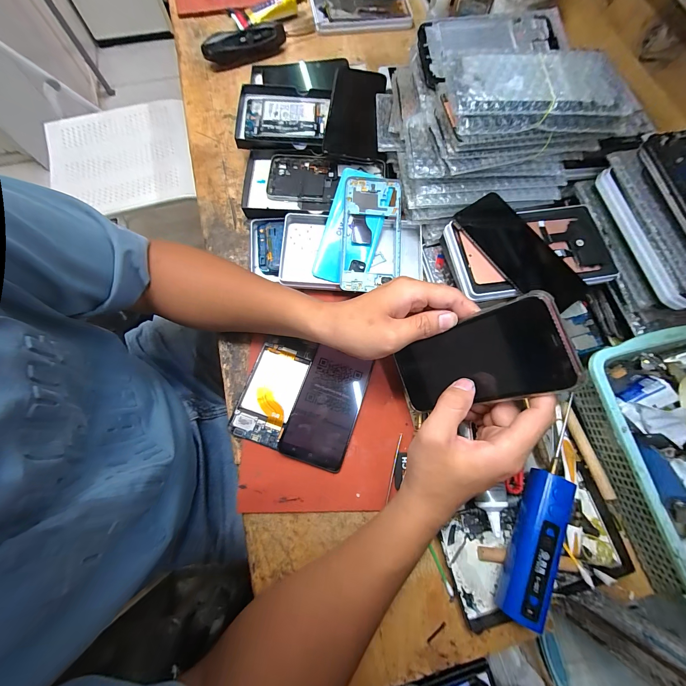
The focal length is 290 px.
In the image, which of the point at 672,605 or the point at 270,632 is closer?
the point at 270,632

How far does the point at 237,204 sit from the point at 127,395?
292 millimetres

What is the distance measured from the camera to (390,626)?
0.929ft

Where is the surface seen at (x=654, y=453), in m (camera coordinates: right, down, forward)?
(0.296, 0.105, 0.277)

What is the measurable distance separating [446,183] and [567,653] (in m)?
0.585

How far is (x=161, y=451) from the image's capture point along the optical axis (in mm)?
334

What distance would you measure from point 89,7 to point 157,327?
1.671 metres

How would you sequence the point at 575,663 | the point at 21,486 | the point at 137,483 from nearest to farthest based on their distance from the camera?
the point at 21,486, the point at 137,483, the point at 575,663

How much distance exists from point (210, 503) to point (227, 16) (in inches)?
32.35

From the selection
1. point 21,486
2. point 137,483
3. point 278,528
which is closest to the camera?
point 21,486

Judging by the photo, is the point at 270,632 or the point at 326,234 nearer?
the point at 270,632

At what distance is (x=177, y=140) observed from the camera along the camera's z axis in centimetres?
77.2

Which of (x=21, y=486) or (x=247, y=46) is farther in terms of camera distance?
(x=247, y=46)

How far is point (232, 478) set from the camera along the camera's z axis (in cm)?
47.0

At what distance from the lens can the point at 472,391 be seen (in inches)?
9.62

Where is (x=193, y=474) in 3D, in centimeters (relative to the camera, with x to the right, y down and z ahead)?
(-21.4, 18.7, 41.5)

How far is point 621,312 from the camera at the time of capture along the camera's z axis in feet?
1.164

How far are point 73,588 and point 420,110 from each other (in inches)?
21.21

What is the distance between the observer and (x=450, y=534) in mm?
306

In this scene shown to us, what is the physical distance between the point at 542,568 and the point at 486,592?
6.7cm

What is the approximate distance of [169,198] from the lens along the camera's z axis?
29.46 inches

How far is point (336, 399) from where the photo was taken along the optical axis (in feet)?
1.102

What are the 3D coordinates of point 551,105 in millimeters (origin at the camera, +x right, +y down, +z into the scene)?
(194, -221, 272)
